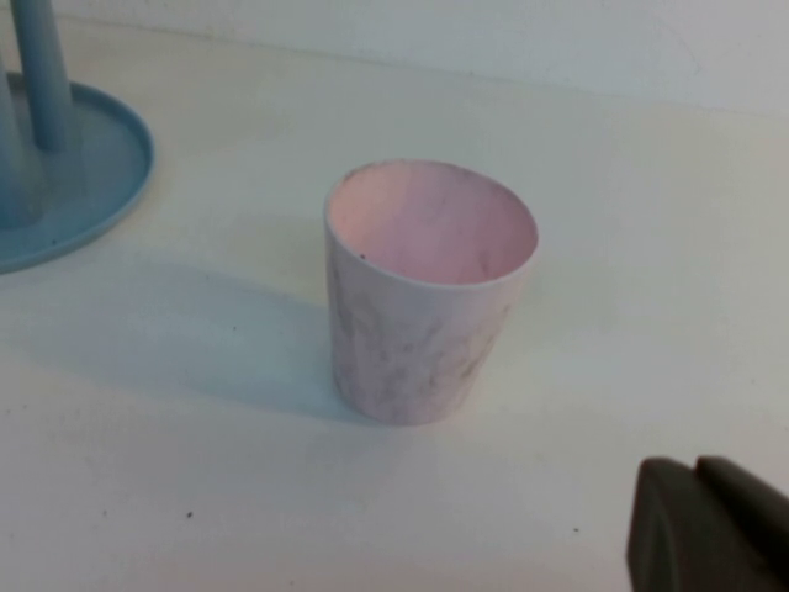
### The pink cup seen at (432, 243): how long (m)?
0.103

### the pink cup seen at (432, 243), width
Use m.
0.068

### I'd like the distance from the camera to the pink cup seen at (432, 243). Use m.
0.314

